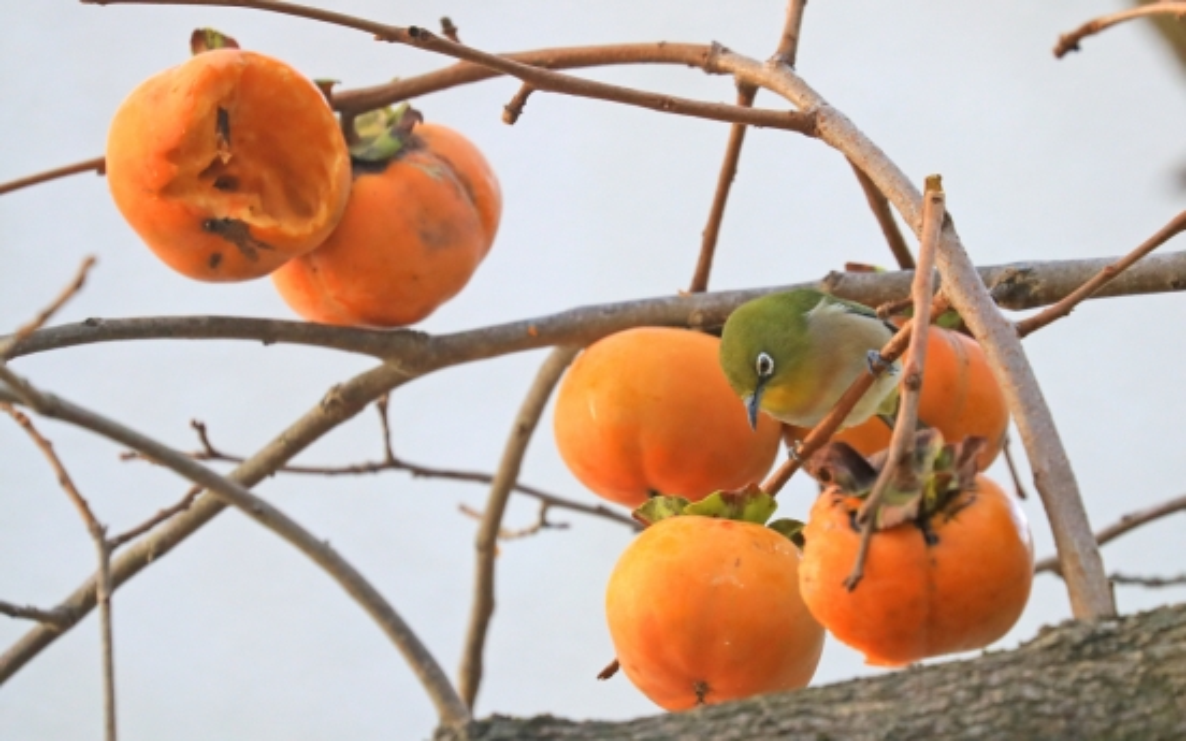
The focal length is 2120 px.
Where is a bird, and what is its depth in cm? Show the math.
Pixel: (806, 357)
Edge pixels: (720, 346), (899, 368)
Apparent span = √((899 − 720)² + (368 − 346)²) = 180 px
Actual span ≈ 5.9 cm
Depth = focal length × actual span ÷ apparent span = 2120 × 5.9 ÷ 180 = 69.5 cm
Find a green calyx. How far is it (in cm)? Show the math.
Pixel: (722, 510)
Edge pixels: (634, 510), (802, 525)
Apparent span = √((802 − 634)² + (525 − 510)²) = 169 px
Actual span ≈ 4.4 cm
Depth = focal length × actual span ÷ apparent span = 2120 × 4.4 ÷ 169 = 55.2 cm
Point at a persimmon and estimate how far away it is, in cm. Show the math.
Pixel: (228, 164)
Edge pixels: (108, 144), (349, 185)
Apparent span = √((349 − 108)² + (185 − 144)²) = 244 px
Actual span ≈ 7.5 cm
Depth = focal length × actual span ÷ apparent span = 2120 × 7.5 ÷ 244 = 65.2 cm
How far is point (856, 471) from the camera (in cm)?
47.1
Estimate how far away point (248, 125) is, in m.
0.651
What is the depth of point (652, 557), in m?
0.538
